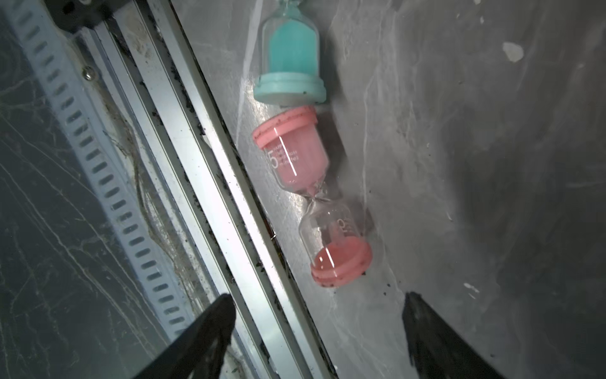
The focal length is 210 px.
[INFO] the teal hourglass located at [291, 71] side relative to gripper (left/right): Left.
